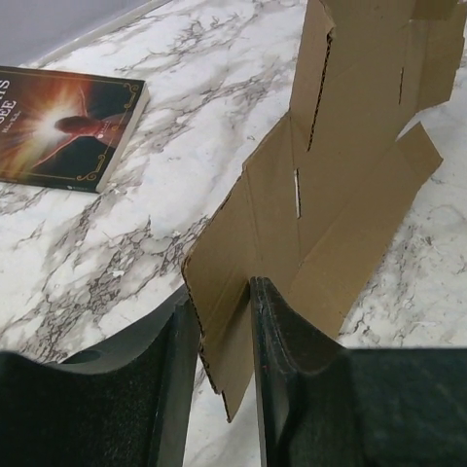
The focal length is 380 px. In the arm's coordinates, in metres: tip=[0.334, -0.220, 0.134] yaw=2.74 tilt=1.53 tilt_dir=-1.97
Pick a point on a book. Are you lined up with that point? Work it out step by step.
Book: at (17, 125)
Where the gripper would land, going straight down: (226, 285)
Gap right in the picture ≈ -0.223 m
Gap up in the picture ≈ 0.249 m
Picture right, in the arm's axes = (cos(yaw), sin(yaw)) = (cos(2.74), sin(2.74)) = (-0.920, 0.391)
Picture up, in the arm's axes = (-sin(yaw), cos(yaw)) = (-0.391, -0.920)
Move = gap right × picture right + gap up × picture up = -0.223 × (-0.920, 0.391) + 0.249 × (-0.391, -0.920) = (0.108, -0.316) m
New position = tip + move = (0.334, -0.220) + (0.108, -0.316) = (0.442, -0.536) m
Distance to move = √(0.108² + (-0.316)²) = 0.334 m
Lined up (within 0.02 m)? 0.334 ≥ 0.02, so no
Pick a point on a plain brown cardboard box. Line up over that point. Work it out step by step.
Plain brown cardboard box: at (311, 214)
Where the gripper would land, going straight down: (226, 285)
Gap right in the picture ≈ 0.046 m
Gap up in the picture ≈ 0.068 m
Picture right, in the arm's axes = (cos(yaw), sin(yaw)) = (cos(2.74), sin(2.74)) = (-0.920, 0.391)
Picture up, in the arm's axes = (-sin(yaw), cos(yaw)) = (-0.391, -0.920)
Move = gap right × picture right + gap up × picture up = 0.046 × (-0.920, 0.391) + 0.068 × (-0.391, -0.920) = (-0.069, -0.045) m
New position = tip + move = (0.334, -0.220) + (-0.069, -0.045) = (0.265, -0.265) m
Distance to move = √((-0.069)² + (-0.045)²) = 0.082 m
Lined up before moving (within 0.02 m)? 0.082 ≥ 0.02, so no
